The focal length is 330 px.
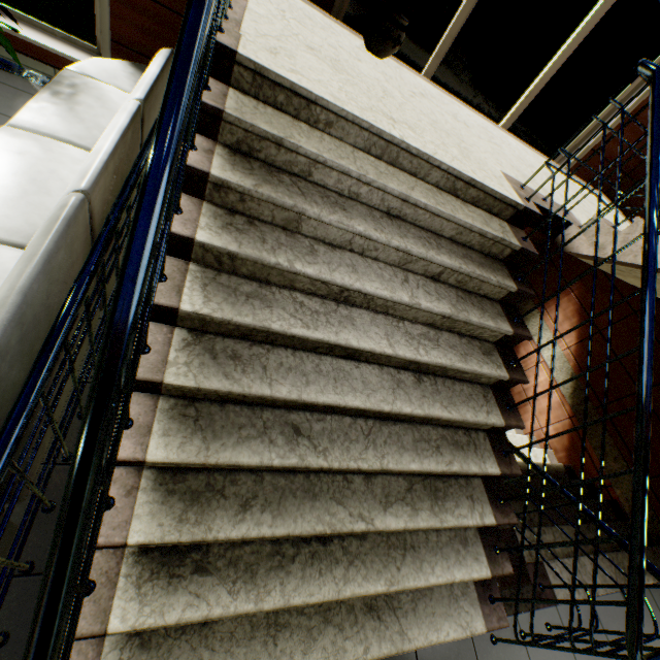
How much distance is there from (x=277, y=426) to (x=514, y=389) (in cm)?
574

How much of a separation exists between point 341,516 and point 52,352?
1.59 meters

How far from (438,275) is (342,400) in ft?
3.83

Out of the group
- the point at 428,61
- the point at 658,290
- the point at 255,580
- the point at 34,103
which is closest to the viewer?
the point at 255,580

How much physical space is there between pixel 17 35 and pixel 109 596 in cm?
492

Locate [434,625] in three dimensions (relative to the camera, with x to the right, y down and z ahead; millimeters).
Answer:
(659, 1859, 2076)

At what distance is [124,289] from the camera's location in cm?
78

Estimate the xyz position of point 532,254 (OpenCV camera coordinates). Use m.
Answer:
(1.61, -0.60, 2.62)

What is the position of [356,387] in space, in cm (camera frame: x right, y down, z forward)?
(16, 34, 195)

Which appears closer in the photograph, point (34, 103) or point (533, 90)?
point (34, 103)

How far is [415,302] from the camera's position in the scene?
82.6 inches

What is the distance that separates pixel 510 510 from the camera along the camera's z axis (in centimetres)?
241

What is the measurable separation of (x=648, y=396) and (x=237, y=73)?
282 cm

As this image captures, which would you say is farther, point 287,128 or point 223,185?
point 287,128

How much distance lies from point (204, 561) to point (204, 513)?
0.85ft

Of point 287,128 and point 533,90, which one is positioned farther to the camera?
point 533,90

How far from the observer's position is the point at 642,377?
181cm

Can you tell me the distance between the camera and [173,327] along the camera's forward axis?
1.64 meters

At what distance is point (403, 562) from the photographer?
2033 mm

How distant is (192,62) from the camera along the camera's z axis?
0.88 meters

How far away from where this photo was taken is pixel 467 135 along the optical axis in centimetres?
313

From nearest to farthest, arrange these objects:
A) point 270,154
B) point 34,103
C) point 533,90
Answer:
point 270,154 < point 34,103 < point 533,90

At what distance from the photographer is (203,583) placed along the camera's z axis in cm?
156
